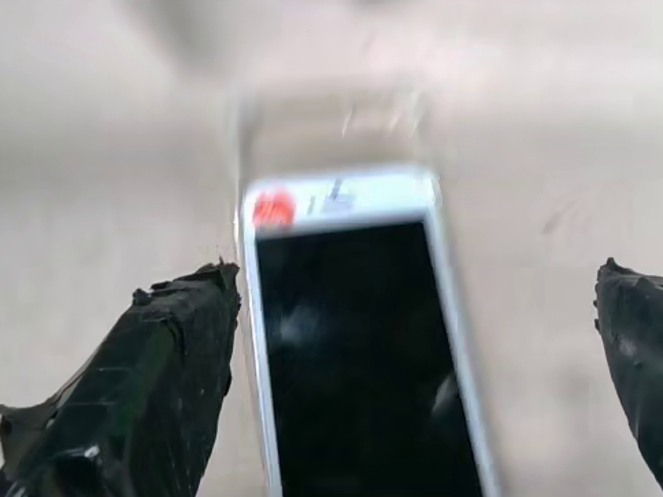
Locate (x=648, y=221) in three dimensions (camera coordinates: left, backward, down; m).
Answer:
(-0.100, -0.164, -0.009)

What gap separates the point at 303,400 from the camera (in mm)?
140

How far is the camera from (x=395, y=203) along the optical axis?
15.6 cm

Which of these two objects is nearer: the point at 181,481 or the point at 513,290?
the point at 181,481

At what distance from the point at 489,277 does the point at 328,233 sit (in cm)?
4.9

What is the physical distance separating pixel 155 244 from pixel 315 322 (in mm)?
49

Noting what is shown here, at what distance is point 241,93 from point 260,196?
32 millimetres

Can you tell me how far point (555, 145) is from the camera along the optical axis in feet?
0.553

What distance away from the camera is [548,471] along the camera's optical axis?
5.52 inches

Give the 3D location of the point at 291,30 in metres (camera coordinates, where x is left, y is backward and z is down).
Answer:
(0.012, -0.166, -0.067)

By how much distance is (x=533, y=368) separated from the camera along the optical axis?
0.149 meters

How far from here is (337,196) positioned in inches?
6.12

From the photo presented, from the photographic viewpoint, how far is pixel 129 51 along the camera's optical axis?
16.0 cm

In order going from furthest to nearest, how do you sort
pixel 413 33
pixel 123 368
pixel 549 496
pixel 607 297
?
pixel 413 33
pixel 549 496
pixel 607 297
pixel 123 368

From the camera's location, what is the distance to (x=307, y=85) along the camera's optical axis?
16.2 cm

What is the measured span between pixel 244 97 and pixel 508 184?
84mm

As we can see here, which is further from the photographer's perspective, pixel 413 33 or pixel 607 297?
pixel 413 33

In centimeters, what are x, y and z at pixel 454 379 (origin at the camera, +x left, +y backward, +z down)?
(-3.3, -14.5, 3.6)

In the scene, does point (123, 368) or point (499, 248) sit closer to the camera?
point (123, 368)

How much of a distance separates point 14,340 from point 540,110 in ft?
0.543

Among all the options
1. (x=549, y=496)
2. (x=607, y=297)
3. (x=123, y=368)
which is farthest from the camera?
(x=549, y=496)

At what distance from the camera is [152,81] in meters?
0.160

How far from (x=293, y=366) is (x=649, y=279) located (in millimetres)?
88
